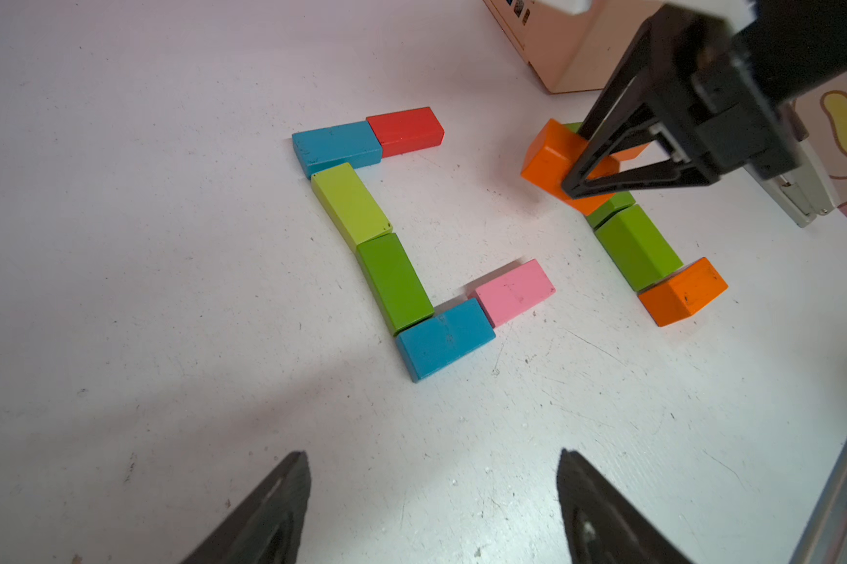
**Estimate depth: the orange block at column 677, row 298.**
25.5cm

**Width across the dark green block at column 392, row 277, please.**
3.0cm

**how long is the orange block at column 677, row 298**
6.4cm

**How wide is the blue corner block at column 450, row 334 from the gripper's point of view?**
2.8cm

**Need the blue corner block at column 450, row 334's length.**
6.1cm

